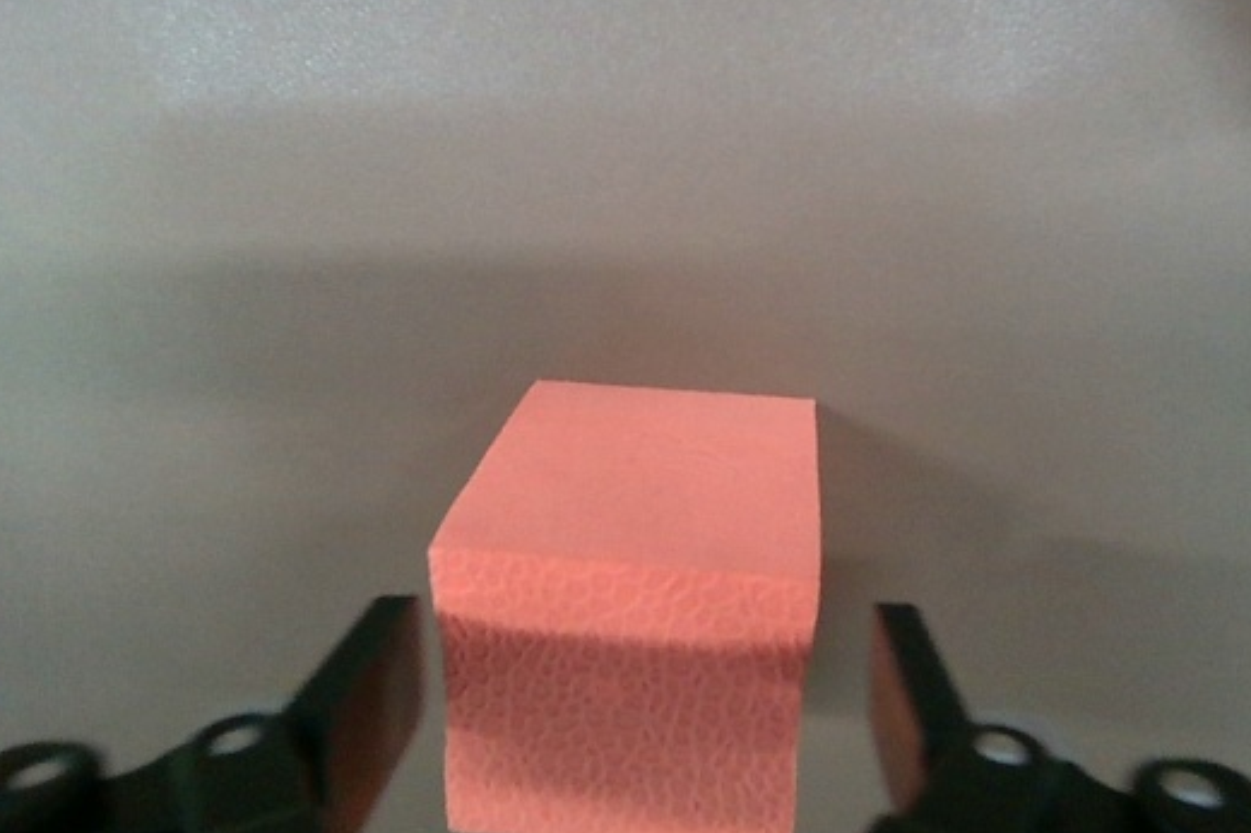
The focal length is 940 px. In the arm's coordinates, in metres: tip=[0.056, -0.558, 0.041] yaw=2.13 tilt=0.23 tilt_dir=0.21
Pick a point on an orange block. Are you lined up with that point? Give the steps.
Orange block: pixel (631, 627)
Going straight down, the gripper lands at: (646, 664)
Gap right in the image: about 0.001 m
Gap up in the image: about 0.023 m
Image right, in the arm's axes = (cos(yaw), sin(yaw)) = (cos(2.13), sin(2.13)) = (-0.531, 0.848)
Image up, in the arm's axes = (-sin(yaw), cos(yaw)) = (-0.848, -0.531)
Move = gap right * image right + gap up * image up = 0.001 * (-0.531, 0.848) + 0.023 * (-0.848, -0.531) = (-0.020, -0.011) m
Target = tip + move = (0.056, -0.558) + (-0.020, -0.011) = (0.036, -0.569) m
Length of the move = sqrt((-0.020)^2 + (-0.011)^2) = 0.023 m
Lined up (within 0.02 m)? 0.023 >= 0.02, so no
